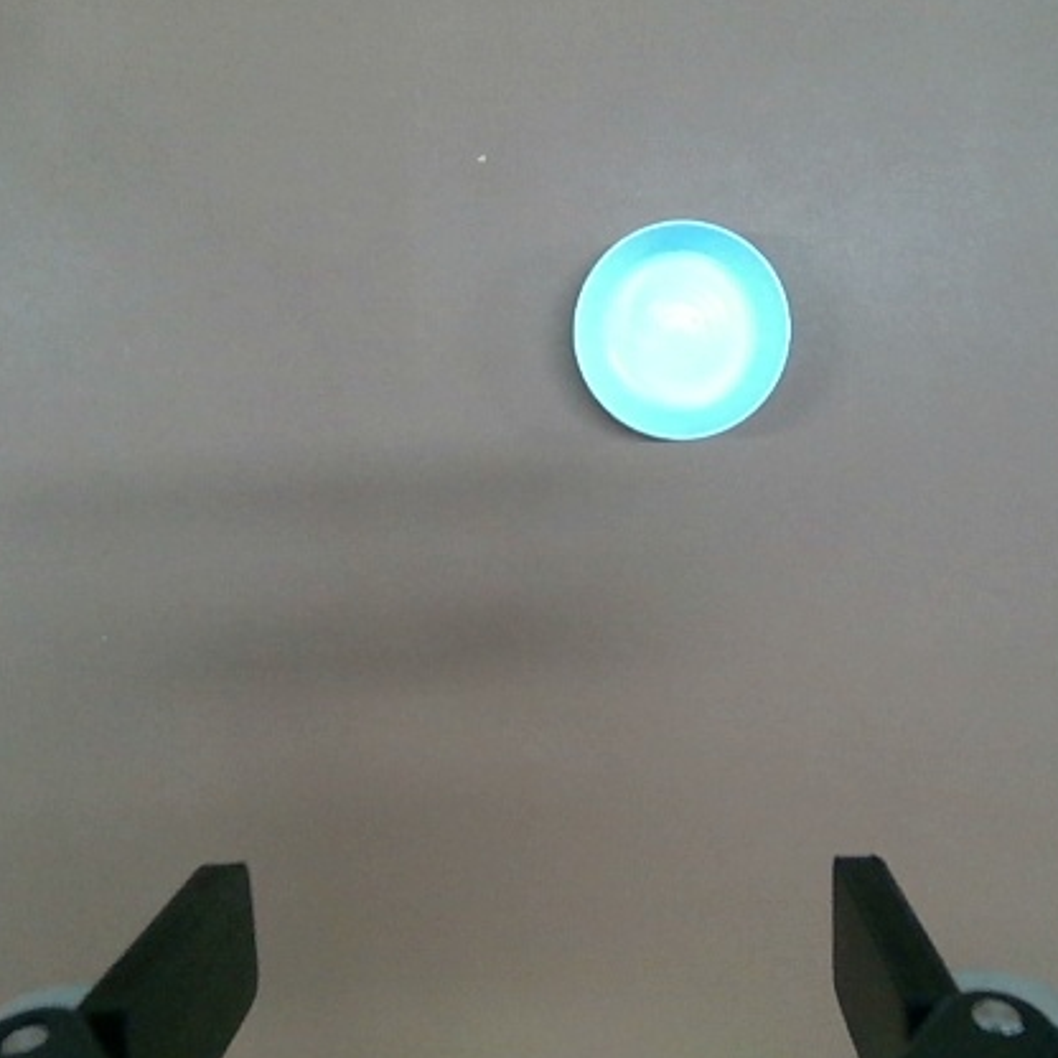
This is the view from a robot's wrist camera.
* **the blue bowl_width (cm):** 12.5
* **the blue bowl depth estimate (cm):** 57.7
